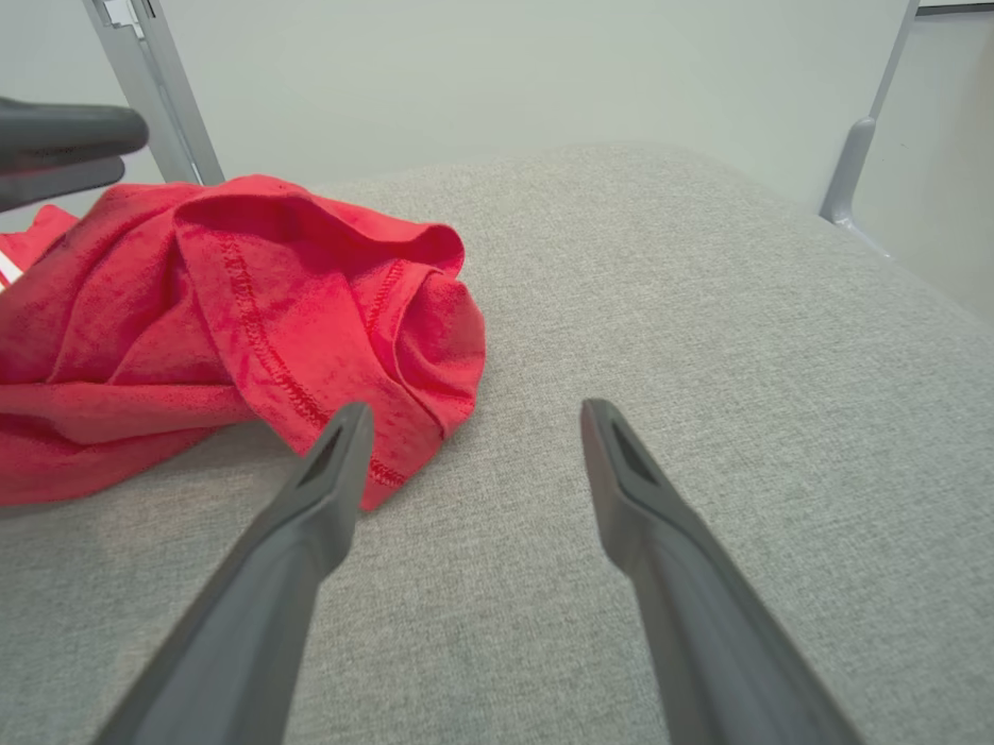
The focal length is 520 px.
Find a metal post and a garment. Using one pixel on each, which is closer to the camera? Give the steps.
Metal post: at (150, 80), depth ≈ 59.2 cm
Garment: at (203, 301), depth ≈ 16.4 cm
Depths: 16.4 < 59.2
Closer to the camera: garment
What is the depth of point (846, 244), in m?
0.307
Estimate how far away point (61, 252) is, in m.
0.168
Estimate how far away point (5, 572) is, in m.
0.171
